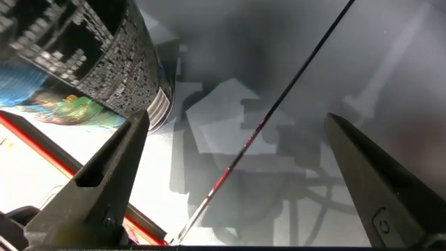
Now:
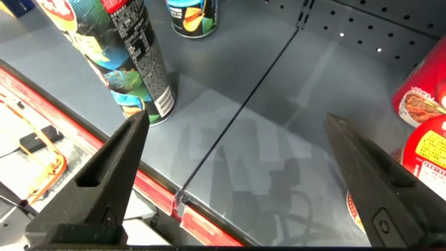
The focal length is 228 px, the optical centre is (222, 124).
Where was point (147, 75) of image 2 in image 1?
[113, 94]
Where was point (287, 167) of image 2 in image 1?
[336, 214]
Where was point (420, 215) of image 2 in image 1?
on the gripper
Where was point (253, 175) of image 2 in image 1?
[287, 225]
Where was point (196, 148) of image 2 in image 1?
[203, 177]
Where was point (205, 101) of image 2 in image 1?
[219, 97]
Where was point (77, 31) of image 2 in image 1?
out of view
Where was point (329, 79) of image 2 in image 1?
[409, 72]
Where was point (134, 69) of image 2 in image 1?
[77, 96]
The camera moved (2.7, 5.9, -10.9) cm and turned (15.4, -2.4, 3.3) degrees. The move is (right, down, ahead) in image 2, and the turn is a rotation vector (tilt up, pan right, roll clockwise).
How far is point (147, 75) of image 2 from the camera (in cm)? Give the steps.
Match in image 1: (113, 94)
Lens distortion: small
With the camera's turn undone = (113, 94) rotated by (-15.4, 2.4, -3.3) degrees = (124, 162)
Disparity in y = 162 - 75 = 87 px
Pixels from centre = 162 - 124 = 38 px
Depth = (focal length · move down - pixels from centre · move ahead) / disparity = (228 · 5.9 - 38 · (-10.9)) / 87 = (1345.2 - (-414.2)) / 87 = 1759.4 / 87 = 20.2 cm
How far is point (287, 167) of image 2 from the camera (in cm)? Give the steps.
Match in image 1: (336, 214)
Lens distortion: small
With the camera's turn undone = (336, 214) rotated by (-15.4, 2.4, -3.3) degrees = (376, 290)
Disparity in y = 290 - 167 = 123 px
Pixels from centre = 290 - 124 = 166 px
Depth = (focal length · move down - pixels from centre · move ahead) / disparity = (228 · 5.9 - 166 · (-10.9)) / 123 = (1345.2 - (-1809.4)) / 123 = 3154.6 / 123 = 25.6 cm
